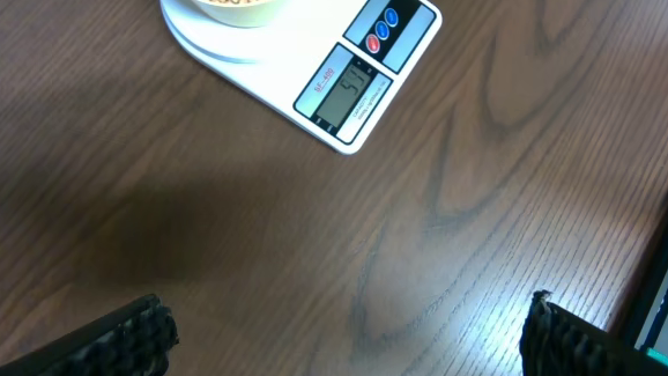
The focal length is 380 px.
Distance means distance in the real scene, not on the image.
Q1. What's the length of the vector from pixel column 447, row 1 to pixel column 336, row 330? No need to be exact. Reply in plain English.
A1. Close to 30 cm.

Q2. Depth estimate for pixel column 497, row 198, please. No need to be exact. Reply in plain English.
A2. It's about 31 cm away.

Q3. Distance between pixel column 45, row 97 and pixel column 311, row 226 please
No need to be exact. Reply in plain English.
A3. Around 25 cm.

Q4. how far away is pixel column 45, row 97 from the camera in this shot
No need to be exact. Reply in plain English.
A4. It's roughly 32 cm from the lens.

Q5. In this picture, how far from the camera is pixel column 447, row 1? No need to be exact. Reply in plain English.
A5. 34 cm.

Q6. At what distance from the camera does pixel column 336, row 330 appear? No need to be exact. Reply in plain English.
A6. Pixel column 336, row 330 sits about 29 cm away.

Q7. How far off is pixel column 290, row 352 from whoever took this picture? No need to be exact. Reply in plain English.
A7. Close to 28 cm.

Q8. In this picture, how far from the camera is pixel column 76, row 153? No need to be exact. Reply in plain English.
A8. 31 cm, roughly.

